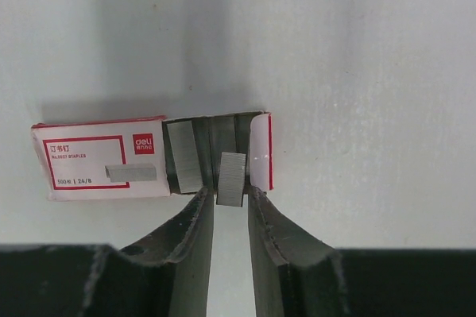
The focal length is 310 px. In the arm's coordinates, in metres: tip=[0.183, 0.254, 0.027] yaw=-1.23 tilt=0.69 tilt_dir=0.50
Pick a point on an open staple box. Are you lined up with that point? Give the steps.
Open staple box: pixel (103, 161)
Spot straight below the gripper: (232, 192)
Offset right in the image ≈ -0.065 m
Offset up in the image ≈ 0.015 m
Image right, in the arm's axes = (cos(yaw), sin(yaw)) = (cos(-1.23), sin(-1.23)) = (0.334, -0.942)
Image up, in the arm's axes = (-sin(yaw), cos(yaw)) = (0.942, 0.334)
Move = offset right * image right + offset up * image up = -0.065 * (0.334, -0.942) + 0.015 * (0.942, 0.334) = (-0.008, 0.066) m
Goal = tip + move = (0.183, 0.254) + (-0.008, 0.066) = (0.175, 0.320) m
Length of the move = sqrt((-0.008)^2 + 0.066^2) = 0.066 m
Lined up (within 0.02 m)? 0.066 >= 0.02, so no
